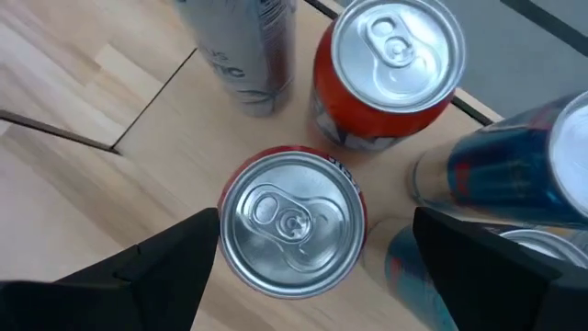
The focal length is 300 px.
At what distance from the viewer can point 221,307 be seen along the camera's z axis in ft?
0.877

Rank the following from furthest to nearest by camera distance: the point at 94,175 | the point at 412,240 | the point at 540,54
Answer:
1. the point at 540,54
2. the point at 94,175
3. the point at 412,240

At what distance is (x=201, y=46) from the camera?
0.466ft

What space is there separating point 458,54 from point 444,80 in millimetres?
16

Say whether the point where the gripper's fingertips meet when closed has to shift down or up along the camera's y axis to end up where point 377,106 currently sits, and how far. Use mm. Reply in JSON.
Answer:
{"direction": "up", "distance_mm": 43}

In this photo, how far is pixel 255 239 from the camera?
11.2 centimetres

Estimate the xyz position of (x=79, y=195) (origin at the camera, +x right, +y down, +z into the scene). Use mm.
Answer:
(-202, 27, 280)

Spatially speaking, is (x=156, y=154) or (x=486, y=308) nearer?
(x=486, y=308)

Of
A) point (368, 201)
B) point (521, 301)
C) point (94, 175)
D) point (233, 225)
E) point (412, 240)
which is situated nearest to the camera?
point (521, 301)

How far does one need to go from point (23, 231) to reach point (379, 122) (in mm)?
335

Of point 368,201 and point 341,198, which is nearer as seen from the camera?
point 341,198

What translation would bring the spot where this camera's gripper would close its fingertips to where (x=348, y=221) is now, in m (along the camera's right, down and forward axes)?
(0.011, 0.002, 0.006)

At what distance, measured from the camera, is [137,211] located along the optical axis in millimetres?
279

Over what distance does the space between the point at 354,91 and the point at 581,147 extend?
0.082m

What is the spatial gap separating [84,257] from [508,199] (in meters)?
0.329

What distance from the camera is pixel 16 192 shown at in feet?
0.921

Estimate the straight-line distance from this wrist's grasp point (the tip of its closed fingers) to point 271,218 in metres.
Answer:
0.019

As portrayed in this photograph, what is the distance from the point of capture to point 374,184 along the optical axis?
23.6cm

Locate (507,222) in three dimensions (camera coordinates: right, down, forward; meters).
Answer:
(0.105, 0.027, 0.143)

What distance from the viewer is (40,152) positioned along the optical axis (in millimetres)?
286

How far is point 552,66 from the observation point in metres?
1.183

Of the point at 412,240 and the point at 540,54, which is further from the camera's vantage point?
the point at 540,54

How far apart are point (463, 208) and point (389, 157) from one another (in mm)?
79

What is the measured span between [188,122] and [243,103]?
5.8 cm

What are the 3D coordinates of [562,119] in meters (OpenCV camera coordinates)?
(0.097, -0.017, 0.106)

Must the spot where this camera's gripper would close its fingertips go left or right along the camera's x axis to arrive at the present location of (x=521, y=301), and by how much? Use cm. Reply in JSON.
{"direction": "right", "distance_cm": 3.9}

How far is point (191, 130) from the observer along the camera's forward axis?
0.242 metres
